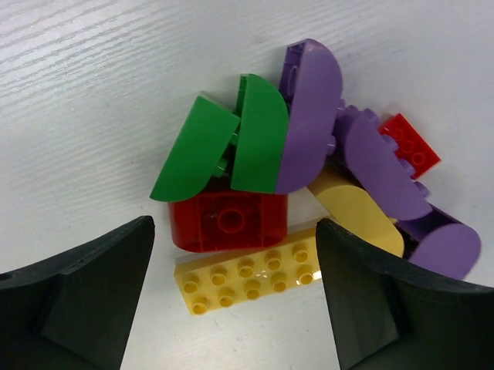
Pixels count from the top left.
Prompt: Give your best guess for how wide the green lego brick at (196, 159) is. Measure in centimeters.
Response: 2.3 cm.

Prompt: Looking at this picture, how long is the green lego brick at (196, 159)?
a. 4.3 cm
b. 9.5 cm
c. 2.0 cm
Response: a

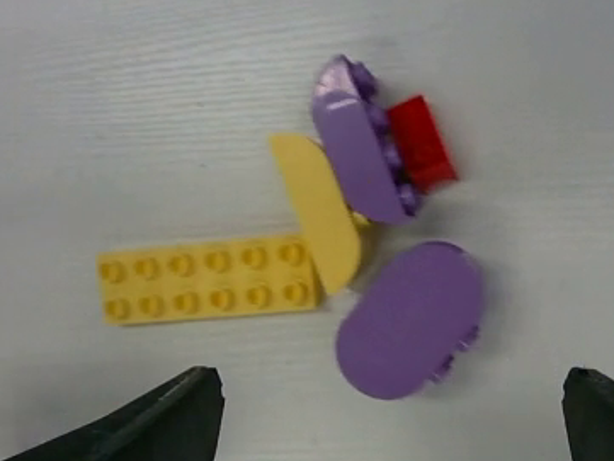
Prompt: Give your best guess for how wide the purple lego at (403, 334) is.
a. 3.9 cm
b. 1.1 cm
c. 7.4 cm
d. 2.1 cm
Response: a

Prompt: Looking at this picture, how long is the purple lego at (403, 334)?
a. 13.1 cm
b. 6.3 cm
Response: b

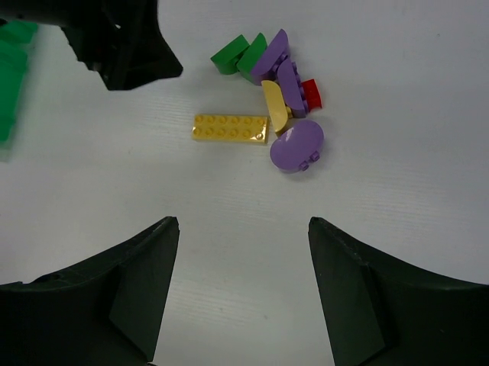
Prompt: Give your best guess for how wide the yellow lego at (211, 127) is.
a. 6.3 cm
b. 3.2 cm
Response: b

Prompt: Looking at this picture, how long is the yellow lego at (211, 127)?
a. 2.7 cm
b. 5.0 cm
c. 1.4 cm
d. 9.4 cm
Response: d

